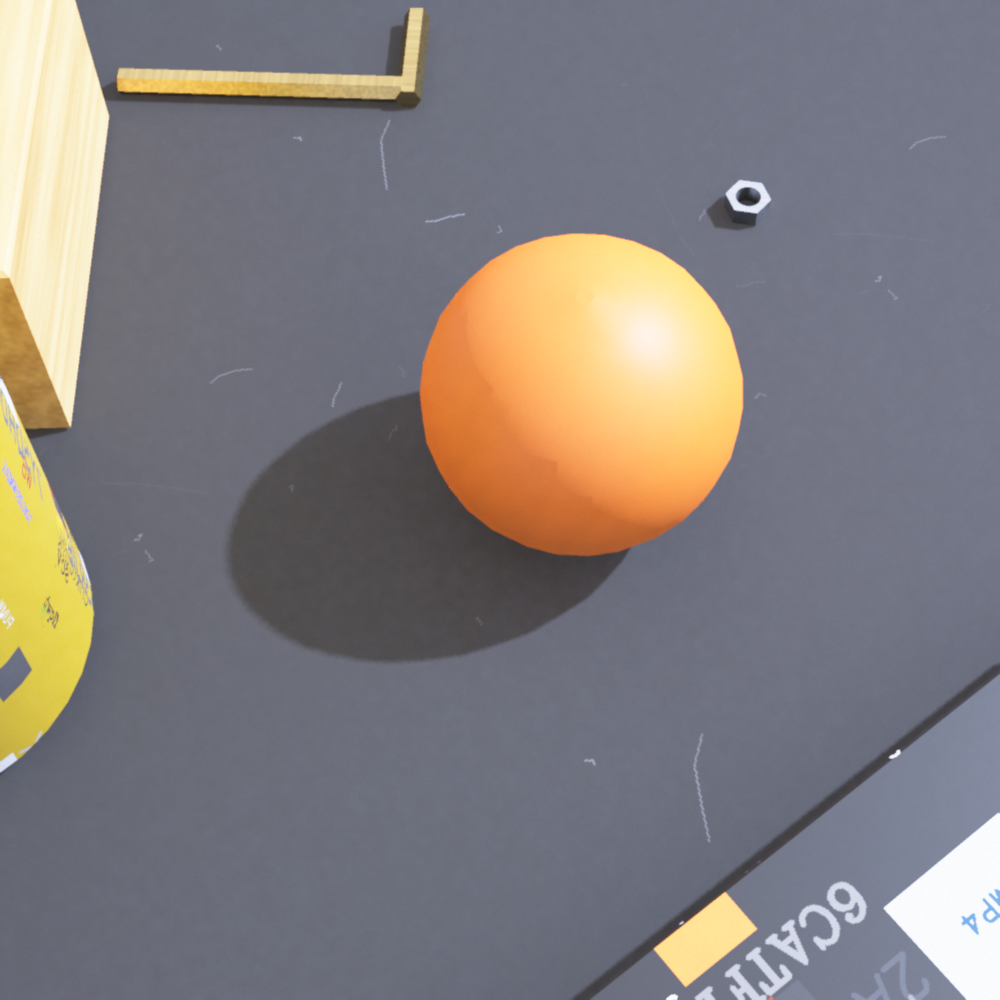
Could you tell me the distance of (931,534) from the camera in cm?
38.7

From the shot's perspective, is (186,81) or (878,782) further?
(186,81)

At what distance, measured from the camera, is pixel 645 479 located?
1.119 ft

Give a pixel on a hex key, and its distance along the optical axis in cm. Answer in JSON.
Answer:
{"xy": [296, 83], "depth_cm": 45.2}

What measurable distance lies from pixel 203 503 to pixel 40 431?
44 mm

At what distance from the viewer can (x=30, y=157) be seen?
1.232ft

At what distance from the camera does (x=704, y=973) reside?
0.312 m

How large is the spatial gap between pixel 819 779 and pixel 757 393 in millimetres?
95

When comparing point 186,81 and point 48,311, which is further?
point 186,81

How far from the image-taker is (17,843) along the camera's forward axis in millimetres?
353

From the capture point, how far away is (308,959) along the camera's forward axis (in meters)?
0.340

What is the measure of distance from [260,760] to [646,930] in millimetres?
85

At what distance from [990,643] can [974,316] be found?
8.6 centimetres

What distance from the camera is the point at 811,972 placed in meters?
0.312

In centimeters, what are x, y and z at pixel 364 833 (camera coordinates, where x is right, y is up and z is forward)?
(-2.7, -6.7, 35.3)

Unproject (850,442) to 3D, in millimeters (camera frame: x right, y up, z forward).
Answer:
(79, 13, 399)

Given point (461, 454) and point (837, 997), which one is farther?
point (461, 454)

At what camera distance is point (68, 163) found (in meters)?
0.409
